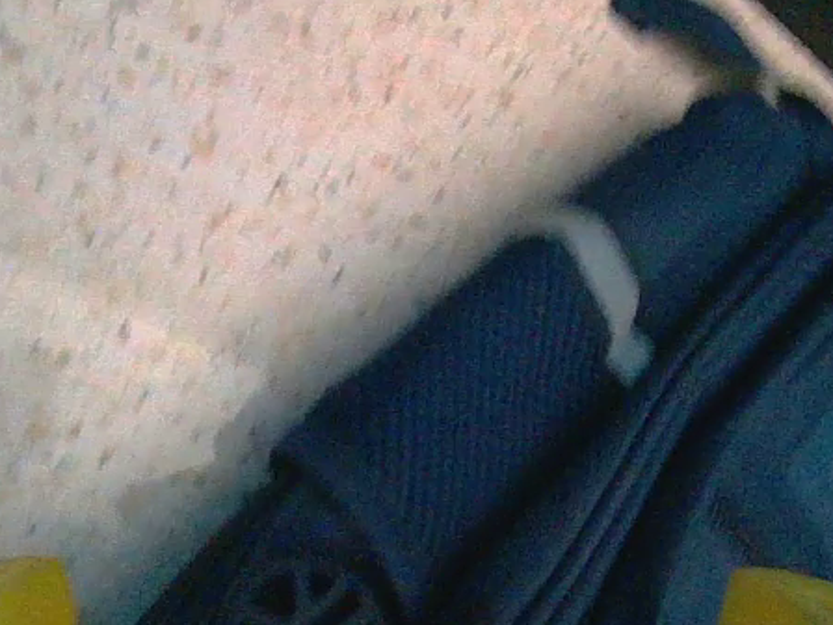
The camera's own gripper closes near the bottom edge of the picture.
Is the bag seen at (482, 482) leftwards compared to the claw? No
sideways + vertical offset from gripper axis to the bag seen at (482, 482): Right: 1.9 centimetres, down: 2.9 centimetres
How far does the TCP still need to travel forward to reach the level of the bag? Around 6.2 centimetres
